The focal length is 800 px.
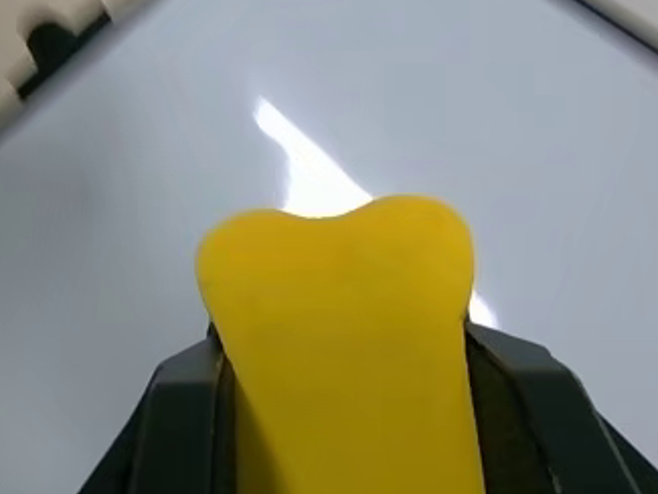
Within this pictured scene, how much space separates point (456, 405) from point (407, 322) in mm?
11

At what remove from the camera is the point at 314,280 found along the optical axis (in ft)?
0.314

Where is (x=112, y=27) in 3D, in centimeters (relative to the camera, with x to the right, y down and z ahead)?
(-5.1, -5.2, 18.8)

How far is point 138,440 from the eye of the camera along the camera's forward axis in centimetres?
7.4

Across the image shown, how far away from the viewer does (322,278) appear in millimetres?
96

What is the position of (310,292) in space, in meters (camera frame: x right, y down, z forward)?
(-0.002, 0.005, 0.095)

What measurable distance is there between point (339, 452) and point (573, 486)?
0.087 ft

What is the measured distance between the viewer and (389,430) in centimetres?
8.7

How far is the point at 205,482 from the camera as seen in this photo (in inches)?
2.65

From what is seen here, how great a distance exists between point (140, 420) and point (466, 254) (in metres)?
0.044

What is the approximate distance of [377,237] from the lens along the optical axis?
9.9 centimetres

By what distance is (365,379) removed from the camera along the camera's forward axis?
0.294ft

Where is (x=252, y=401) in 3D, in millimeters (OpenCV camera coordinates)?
(-9, 17, 88)

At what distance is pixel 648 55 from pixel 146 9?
0.361 feet

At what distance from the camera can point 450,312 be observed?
0.311ft

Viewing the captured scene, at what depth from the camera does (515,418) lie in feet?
0.257

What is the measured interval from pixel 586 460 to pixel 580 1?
122 mm
